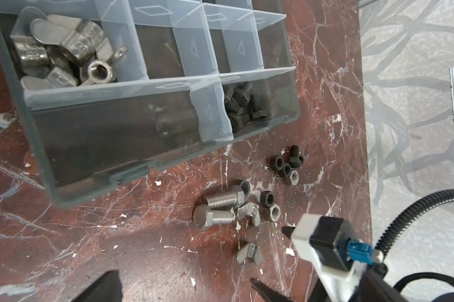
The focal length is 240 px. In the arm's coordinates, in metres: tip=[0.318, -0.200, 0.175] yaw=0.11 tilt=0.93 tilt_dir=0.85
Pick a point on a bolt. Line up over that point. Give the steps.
Bolt: at (207, 218)
Where the gripper would land: (109, 227)
Gap right in the image ≈ 0.089 m
Gap up in the image ≈ 0.000 m
Image right, in the arm's axes = (cos(yaw), sin(yaw)) = (cos(0.11), sin(0.11)) = (0.994, 0.110)
Image up, in the arm's axes = (-sin(yaw), cos(yaw)) = (-0.110, 0.994)
Move = gap right · image right + gap up · image up = 0.089 · (0.994, 0.110) + 0.000 · (-0.110, 0.994) = (0.088, 0.010) m
Target = tip + move = (0.318, -0.200) + (0.088, 0.010) = (0.406, -0.190) m
Length of the move = √(0.088² + 0.010²) = 0.089 m
Lined up before moving (within 0.02 m)? 0.089 ≥ 0.02, so no
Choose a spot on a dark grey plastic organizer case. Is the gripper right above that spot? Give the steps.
Dark grey plastic organizer case: at (175, 7)
Where the gripper would land: (109, 227)
Gap right in the image ≈ 0.031 m
Gap up in the image ≈ 0.186 m
Image right, in the arm's axes = (cos(yaw), sin(yaw)) = (cos(0.11), sin(0.11)) = (0.994, 0.110)
Image up, in the arm's axes = (-sin(yaw), cos(yaw)) = (-0.110, 0.994)
Move = gap right · image right + gap up · image up = 0.031 · (0.994, 0.110) + 0.186 · (-0.110, 0.994) = (0.010, 0.188) m
Target = tip + move = (0.318, -0.200) + (0.010, 0.188) = (0.328, -0.012) m
Length of the move = √(0.010² + 0.188²) = 0.188 m
Lined up (within 0.02 m)? 0.188 ≥ 0.02, so no
